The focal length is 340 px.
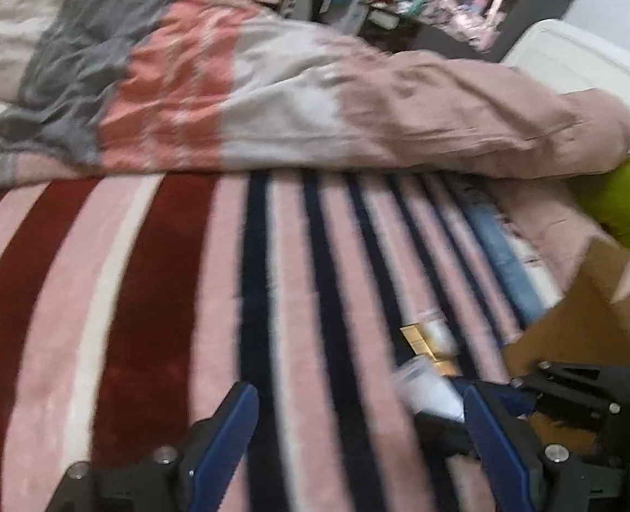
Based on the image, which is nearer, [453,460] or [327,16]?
[453,460]

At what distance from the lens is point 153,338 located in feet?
0.75

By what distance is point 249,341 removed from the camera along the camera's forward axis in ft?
0.84

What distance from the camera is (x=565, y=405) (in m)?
0.14

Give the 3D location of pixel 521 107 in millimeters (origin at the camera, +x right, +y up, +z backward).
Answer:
(320, 255, -434)

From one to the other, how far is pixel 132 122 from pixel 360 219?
1.021 ft

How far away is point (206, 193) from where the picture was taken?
368mm

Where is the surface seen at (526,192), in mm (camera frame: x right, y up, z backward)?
(405, 136, -556)

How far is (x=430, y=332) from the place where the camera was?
0.28 meters

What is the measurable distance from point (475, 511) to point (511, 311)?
0.890 feet

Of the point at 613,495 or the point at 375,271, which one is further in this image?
the point at 375,271

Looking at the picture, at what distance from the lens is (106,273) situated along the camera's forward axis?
25.4 cm

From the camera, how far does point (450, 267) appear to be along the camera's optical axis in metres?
0.40

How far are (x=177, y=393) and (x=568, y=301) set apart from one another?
1.083 ft

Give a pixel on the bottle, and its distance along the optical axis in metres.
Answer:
(426,386), 0.178 metres

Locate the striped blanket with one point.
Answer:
(155,309)

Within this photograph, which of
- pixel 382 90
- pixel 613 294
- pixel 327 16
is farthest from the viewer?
pixel 327 16

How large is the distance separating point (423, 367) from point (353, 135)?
0.33 meters

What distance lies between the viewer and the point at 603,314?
0.612 feet
